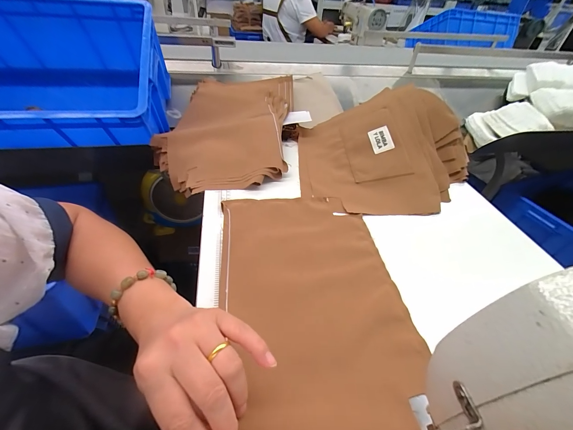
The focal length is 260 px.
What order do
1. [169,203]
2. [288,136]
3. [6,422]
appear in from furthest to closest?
[169,203] → [288,136] → [6,422]

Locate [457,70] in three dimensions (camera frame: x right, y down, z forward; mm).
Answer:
(675, -572, 1012)

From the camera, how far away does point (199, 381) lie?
0.18 m

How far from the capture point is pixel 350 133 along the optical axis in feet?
1.89

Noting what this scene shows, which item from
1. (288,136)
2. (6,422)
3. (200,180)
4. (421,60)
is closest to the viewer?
(6,422)

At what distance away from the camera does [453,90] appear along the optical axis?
38.00 inches

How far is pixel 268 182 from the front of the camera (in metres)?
0.49

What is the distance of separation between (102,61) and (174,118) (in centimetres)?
25.2

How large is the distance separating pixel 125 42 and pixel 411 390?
0.94m

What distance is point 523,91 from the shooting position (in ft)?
2.90

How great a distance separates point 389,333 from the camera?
11.64 inches

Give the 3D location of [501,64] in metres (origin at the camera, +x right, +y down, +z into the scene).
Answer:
(0.869, -0.611, 1.038)

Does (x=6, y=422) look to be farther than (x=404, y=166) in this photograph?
No

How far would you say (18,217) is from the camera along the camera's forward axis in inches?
9.61

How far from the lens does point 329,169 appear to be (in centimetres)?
54.3

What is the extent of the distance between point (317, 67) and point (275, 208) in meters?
0.69

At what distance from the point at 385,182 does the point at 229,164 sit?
0.31 m

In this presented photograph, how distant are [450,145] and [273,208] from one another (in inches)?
15.69

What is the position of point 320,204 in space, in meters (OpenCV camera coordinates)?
(0.062, -0.019, 0.460)

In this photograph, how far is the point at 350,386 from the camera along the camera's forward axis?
0.820ft

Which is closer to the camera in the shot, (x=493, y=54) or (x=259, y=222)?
(x=259, y=222)

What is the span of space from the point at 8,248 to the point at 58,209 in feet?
0.25

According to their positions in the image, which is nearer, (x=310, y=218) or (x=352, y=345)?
(x=352, y=345)
